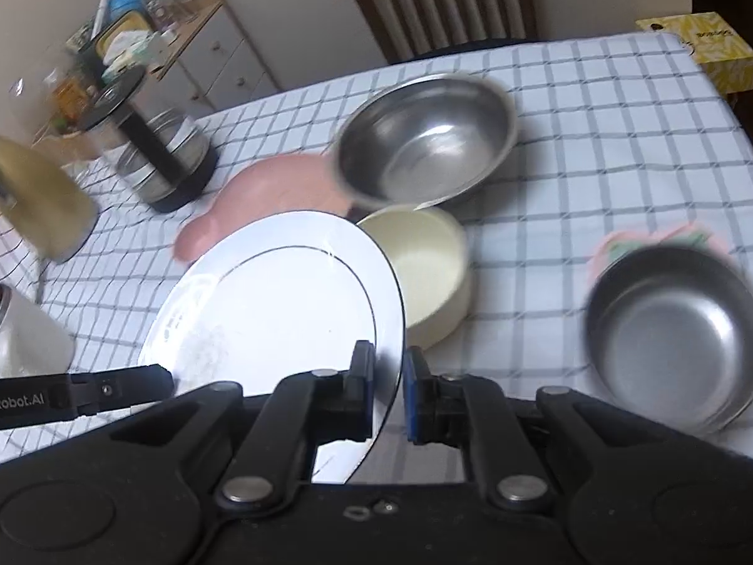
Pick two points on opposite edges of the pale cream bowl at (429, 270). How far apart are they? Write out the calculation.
True size ≈ 10.6 cm
Edges: (402, 206), (455, 330)
Apparent size = √((455 − 402)² + (330 − 206)²) = 135 px
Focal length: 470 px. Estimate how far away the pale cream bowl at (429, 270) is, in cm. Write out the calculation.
Distance = focal length × true size / apparent size = 470 × 10.6 / 135 = 36.9 cm
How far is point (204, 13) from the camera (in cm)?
110.6
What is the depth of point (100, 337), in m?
0.51
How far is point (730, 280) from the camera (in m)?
0.23
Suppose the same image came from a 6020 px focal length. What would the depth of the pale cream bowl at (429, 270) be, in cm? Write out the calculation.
Distance = focal length × true size / apparent size = 6020 × 10.6 / 135 = 472.7 cm
